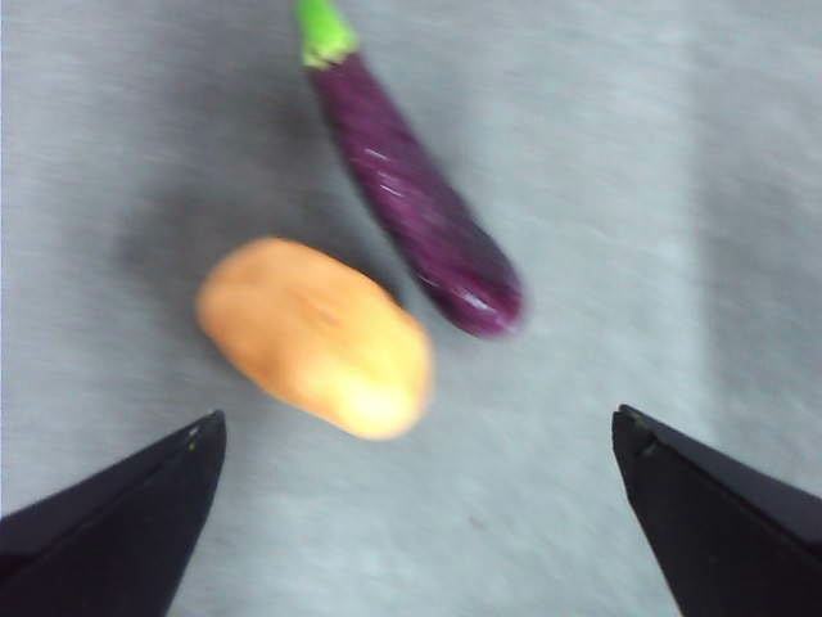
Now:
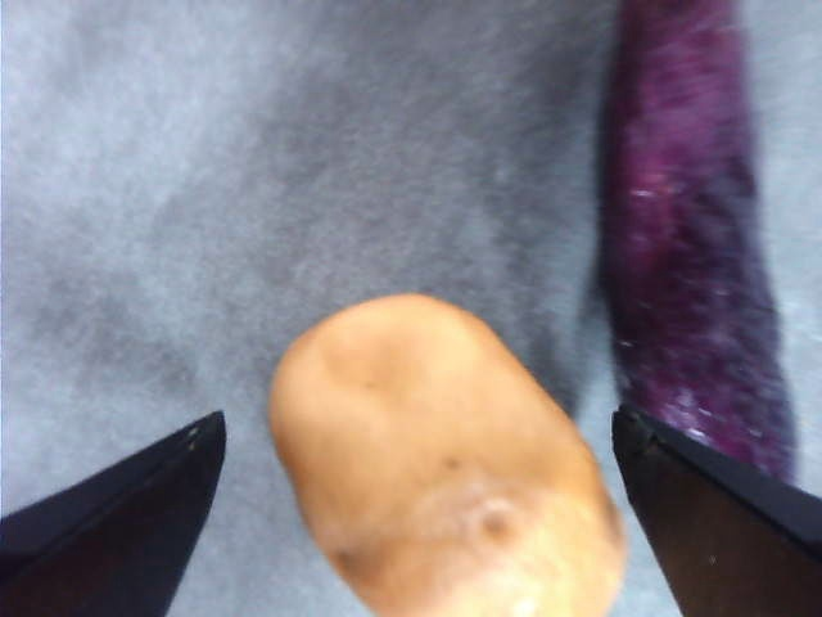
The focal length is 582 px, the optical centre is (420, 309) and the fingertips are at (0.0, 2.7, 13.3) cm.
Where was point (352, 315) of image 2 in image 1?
[232, 256]
